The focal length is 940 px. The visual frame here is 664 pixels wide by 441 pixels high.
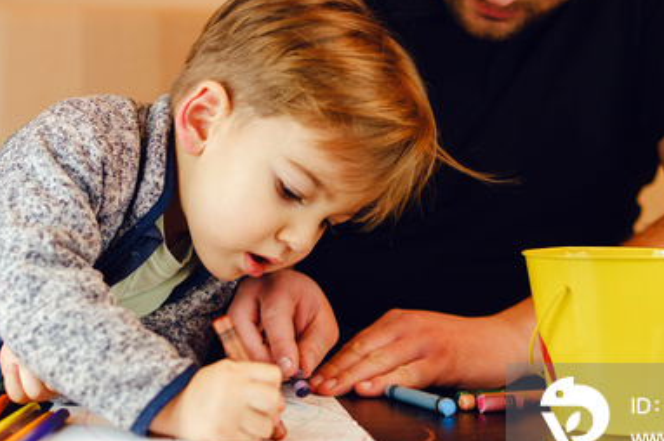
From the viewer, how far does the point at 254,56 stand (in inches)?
35.7

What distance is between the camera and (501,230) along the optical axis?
1.35 metres

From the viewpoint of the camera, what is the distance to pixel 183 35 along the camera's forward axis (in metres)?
1.66

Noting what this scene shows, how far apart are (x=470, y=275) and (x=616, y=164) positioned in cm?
27

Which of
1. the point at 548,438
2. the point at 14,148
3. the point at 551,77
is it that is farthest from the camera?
the point at 551,77

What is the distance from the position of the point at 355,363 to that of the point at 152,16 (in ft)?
3.16

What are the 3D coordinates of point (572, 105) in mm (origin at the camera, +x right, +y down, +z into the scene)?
(329, -160, 1329)

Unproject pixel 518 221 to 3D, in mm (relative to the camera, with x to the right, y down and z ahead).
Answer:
(259, 0, 1355)

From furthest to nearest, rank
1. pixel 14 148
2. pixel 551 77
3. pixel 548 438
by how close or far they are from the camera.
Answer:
1. pixel 551 77
2. pixel 14 148
3. pixel 548 438

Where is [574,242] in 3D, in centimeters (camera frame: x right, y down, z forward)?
(35, 3, 141)

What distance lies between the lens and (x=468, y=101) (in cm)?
130

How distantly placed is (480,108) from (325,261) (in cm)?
30

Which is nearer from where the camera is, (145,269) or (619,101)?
(145,269)

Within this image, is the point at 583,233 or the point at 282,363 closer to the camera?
the point at 282,363

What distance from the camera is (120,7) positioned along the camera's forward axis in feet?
5.54

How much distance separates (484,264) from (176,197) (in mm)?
535

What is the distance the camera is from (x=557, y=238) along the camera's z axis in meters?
1.39

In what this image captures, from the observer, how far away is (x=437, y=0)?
1.30 m

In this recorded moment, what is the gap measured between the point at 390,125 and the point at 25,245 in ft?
1.20

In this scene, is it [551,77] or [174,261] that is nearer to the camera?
[174,261]

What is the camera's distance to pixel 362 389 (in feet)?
2.81

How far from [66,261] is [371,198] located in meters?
0.33

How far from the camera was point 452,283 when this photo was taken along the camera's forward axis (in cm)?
132
